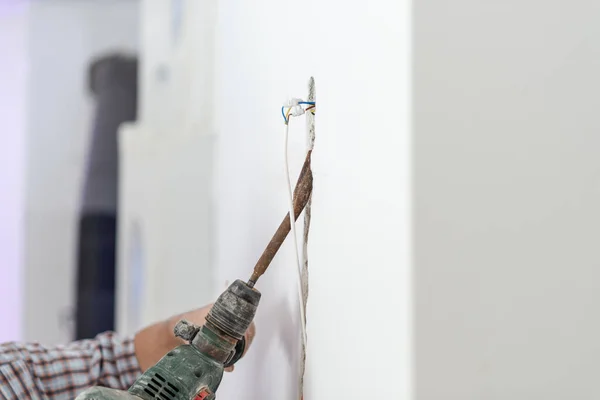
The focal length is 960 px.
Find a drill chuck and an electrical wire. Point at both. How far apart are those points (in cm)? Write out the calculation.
Drill chuck: at (234, 310), depth: about 131.7 cm
Electrical wire: at (294, 230), depth: about 135.6 cm
Offset across the image: about 13.7 cm
Depth offset = 135.6 - 131.7 = 3.9 cm
Distance = sqrt(offset across the image^2 + depth offset^2) = sqrt(13.7^2 + 3.9^2) = 14.2 cm
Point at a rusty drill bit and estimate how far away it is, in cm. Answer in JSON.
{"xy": [285, 224], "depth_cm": 139.0}
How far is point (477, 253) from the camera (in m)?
1.08
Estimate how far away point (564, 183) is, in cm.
111.8
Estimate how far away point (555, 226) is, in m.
1.11
